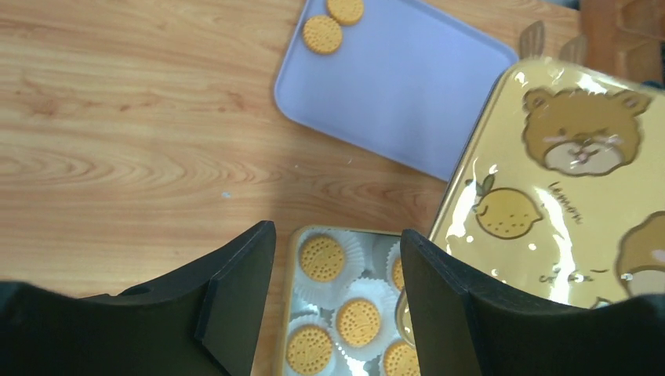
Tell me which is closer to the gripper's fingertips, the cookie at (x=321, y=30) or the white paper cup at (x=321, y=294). white paper cup
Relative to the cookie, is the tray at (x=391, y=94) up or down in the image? down
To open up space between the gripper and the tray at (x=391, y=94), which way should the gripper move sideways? left
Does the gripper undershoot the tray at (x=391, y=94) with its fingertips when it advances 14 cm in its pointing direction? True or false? True.
